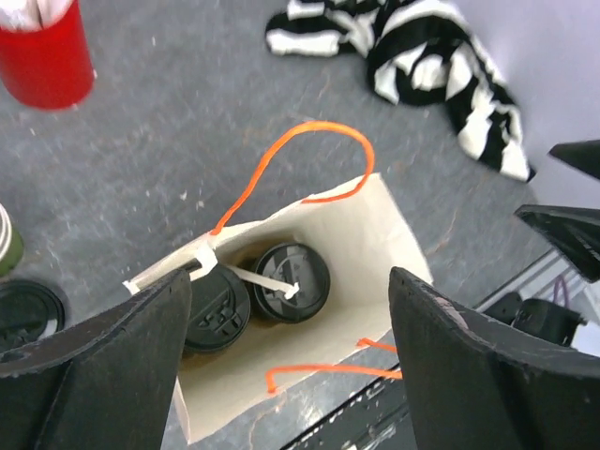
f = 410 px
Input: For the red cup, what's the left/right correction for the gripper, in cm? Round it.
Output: 26 to the left
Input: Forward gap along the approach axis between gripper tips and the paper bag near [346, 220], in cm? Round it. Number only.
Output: 17
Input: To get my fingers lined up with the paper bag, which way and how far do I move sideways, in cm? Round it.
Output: 5 to the right
